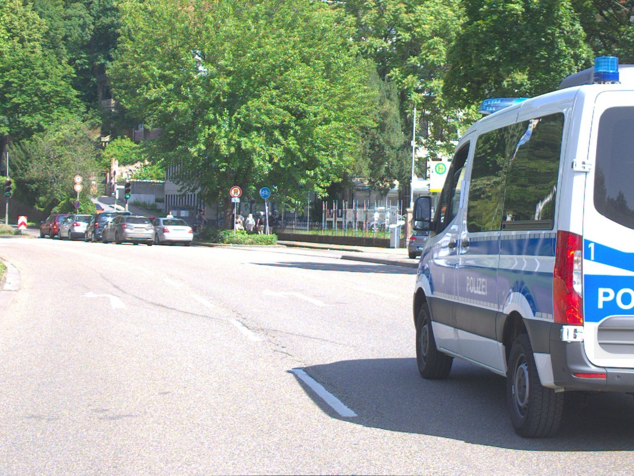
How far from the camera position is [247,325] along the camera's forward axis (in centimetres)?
1796

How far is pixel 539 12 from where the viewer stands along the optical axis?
3520 centimetres

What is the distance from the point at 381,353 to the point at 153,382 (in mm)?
3518

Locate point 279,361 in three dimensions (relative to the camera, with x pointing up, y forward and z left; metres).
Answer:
(-1.24, 13.78, 0.38)

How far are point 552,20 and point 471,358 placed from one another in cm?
2340

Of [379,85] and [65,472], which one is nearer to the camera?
[65,472]

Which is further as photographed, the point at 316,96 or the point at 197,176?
the point at 197,176

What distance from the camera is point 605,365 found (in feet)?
26.0

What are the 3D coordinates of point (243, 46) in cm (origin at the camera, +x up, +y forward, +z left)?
(974, 6951, 377)

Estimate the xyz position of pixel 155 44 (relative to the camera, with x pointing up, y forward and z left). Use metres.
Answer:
(10.42, 73.44, 8.75)

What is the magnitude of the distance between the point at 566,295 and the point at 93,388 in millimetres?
4845

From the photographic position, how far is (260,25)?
68586mm

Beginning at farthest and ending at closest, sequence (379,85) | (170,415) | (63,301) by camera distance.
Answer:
(379,85)
(63,301)
(170,415)

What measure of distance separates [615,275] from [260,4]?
224 feet

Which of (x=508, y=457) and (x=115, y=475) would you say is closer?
(x=115, y=475)

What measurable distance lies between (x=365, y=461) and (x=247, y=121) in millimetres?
62718

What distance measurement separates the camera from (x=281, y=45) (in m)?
68.1

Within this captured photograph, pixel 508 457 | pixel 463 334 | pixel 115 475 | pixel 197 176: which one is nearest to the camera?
pixel 115 475

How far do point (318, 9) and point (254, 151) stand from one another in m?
9.89

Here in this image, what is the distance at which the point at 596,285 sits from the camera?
7981 mm

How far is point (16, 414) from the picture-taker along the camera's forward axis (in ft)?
33.1

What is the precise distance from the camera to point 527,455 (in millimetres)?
8590

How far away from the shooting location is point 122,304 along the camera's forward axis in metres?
21.9
